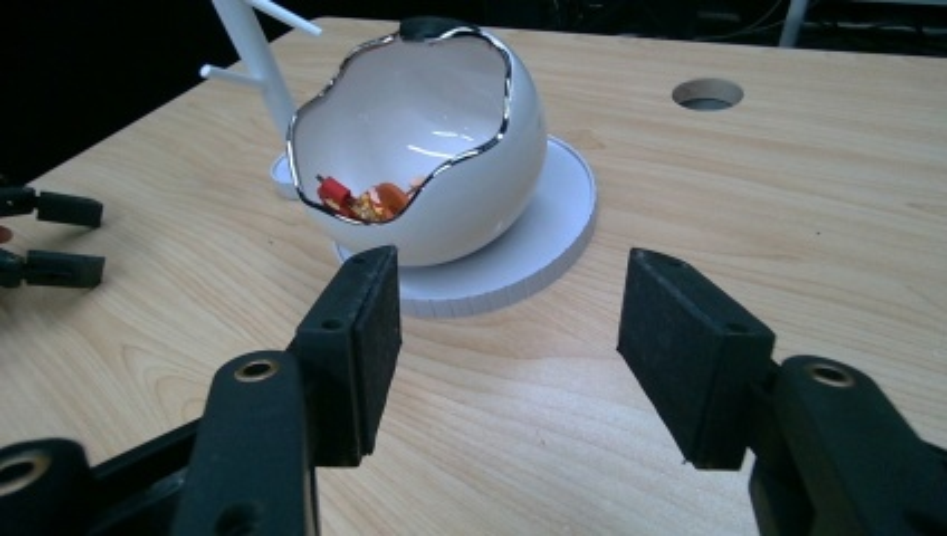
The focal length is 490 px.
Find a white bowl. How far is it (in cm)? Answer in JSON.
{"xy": [425, 112], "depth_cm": 29.5}
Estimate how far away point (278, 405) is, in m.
0.06
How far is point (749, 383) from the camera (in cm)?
7.5
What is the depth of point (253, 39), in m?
0.30
